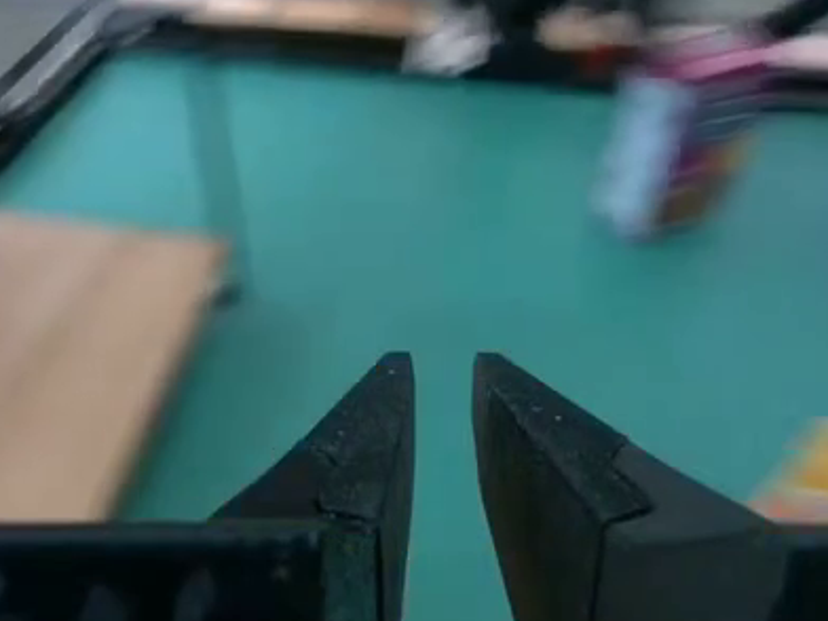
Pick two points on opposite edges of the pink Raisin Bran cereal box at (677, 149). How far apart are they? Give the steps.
Actual size ≈ 12.3 cm
Edges: (656, 232), (708, 34)
Apparent size = √((708 − 656)² + (232 − 34)²) = 205 px
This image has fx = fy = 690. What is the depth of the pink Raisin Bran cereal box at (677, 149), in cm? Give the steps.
Depth = focal length × actual size ÷ apparent size = 690 × 12.3 ÷ 205 = 41.4 cm
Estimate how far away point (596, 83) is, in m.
0.578
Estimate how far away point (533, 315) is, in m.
0.404
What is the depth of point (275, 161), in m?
0.505
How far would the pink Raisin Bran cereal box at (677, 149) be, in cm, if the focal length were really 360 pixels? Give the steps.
Depth = focal length × actual size ÷ apparent size = 360 × 12.3 ÷ 205 = 21.6 cm
